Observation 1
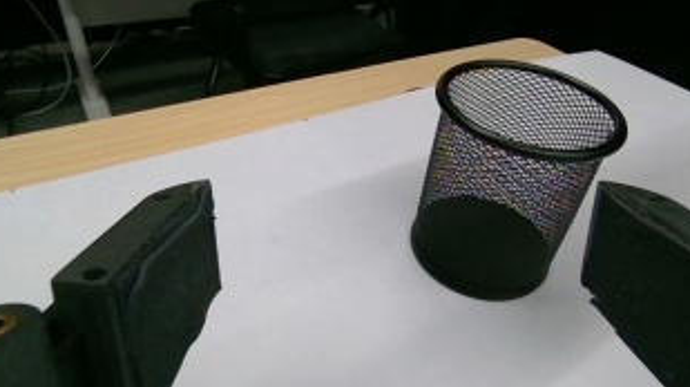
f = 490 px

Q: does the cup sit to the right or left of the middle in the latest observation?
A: Right
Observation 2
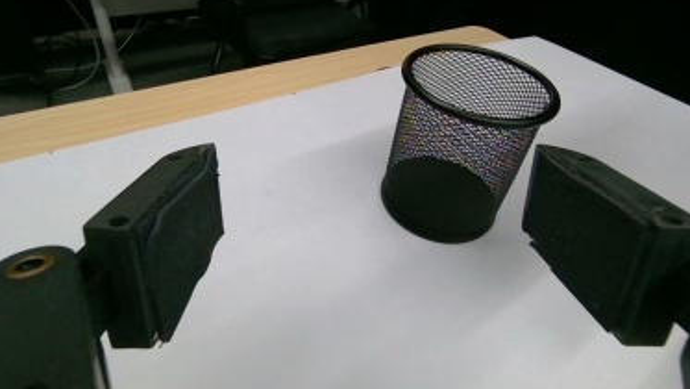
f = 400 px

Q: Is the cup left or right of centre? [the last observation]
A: Right
